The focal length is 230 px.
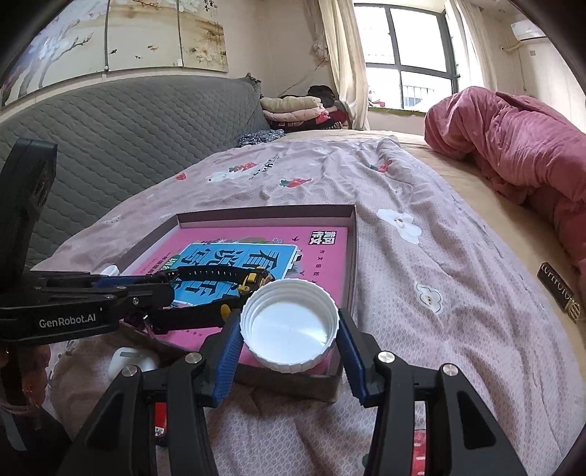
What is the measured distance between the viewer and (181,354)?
0.445 feet

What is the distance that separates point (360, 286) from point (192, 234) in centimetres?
27.9

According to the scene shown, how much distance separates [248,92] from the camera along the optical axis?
4.654ft

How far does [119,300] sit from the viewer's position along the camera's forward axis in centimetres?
10.0

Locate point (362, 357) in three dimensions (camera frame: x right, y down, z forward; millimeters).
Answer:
(28, 40, 79)

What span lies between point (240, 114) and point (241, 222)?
1398 mm

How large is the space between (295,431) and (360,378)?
0.079 m

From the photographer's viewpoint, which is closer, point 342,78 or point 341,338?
point 341,338

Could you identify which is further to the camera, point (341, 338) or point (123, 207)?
point (123, 207)

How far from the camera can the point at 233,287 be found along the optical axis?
0.219 meters

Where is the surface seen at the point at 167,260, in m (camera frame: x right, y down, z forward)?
(-0.177, 0.006, 0.289)

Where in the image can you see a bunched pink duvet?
[513, 147]

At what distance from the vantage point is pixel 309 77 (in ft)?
6.811

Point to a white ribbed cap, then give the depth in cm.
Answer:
[289, 326], 11.4 cm

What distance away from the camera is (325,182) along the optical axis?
0.468 m

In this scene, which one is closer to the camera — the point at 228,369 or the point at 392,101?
the point at 228,369

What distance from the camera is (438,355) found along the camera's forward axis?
0.129m

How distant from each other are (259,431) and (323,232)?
23.3cm

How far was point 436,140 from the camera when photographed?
697 mm
